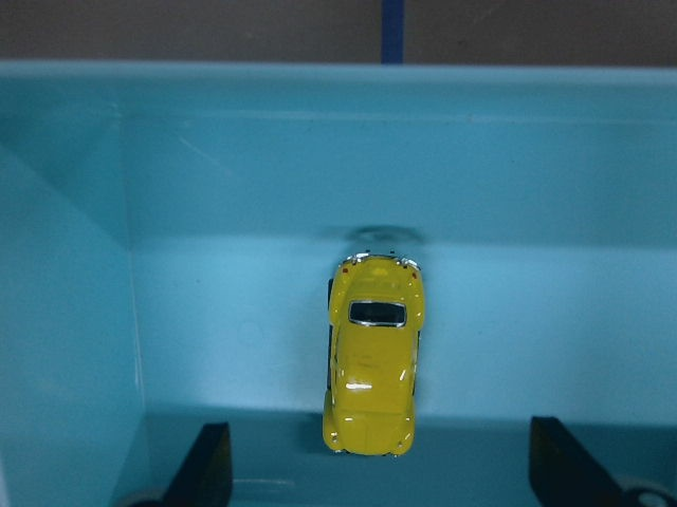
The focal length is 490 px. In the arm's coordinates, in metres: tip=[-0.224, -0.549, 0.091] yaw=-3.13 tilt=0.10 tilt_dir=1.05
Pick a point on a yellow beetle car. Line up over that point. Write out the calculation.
Yellow beetle car: at (377, 300)
Spot straight below the gripper: (374, 354)
Offset right in the picture ≈ 0.001 m
Offset up in the picture ≈ 0.025 m
Picture right, in the arm's axes = (cos(yaw), sin(yaw)) = (cos(-3.13), sin(-3.13)) = (-1.000, -0.012)
Picture up, in the arm's axes = (-sin(yaw), cos(yaw)) = (0.012, -1.000)
Move = offset right × picture right + offset up × picture up = 0.001 × (-1.000, -0.012) + 0.025 × (0.012, -1.000) = (-0.001, -0.025) m
New position = tip + move = (-0.224, -0.549) + (-0.001, -0.025) = (-0.225, -0.574) m
Length of the move = √((-0.001)² + (-0.025)²) = 0.025 m
Lined up to begin with (within 0.02 m)? 0.025 ≥ 0.02, so no
